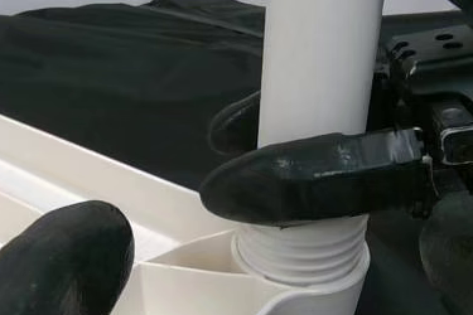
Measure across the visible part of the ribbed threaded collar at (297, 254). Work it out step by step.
True size ~ 5.0 cm
Edge pixels: (234, 258), (367, 250)
Size in pixels = sqrt((367 - 234)**2 + (258 - 250)**2) = 133 px
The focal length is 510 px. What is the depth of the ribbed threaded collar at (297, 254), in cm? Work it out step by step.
Distance = focal length * true size / size in pixels = 510 * 5.0 / 133 = 19.2 cm
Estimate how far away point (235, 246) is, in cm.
19.3
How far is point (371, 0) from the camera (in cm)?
14.6
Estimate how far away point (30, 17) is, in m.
0.58
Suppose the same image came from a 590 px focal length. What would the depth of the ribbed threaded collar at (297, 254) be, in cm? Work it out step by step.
Distance = focal length * true size / size in pixels = 590 * 5.0 / 133 = 22.2 cm
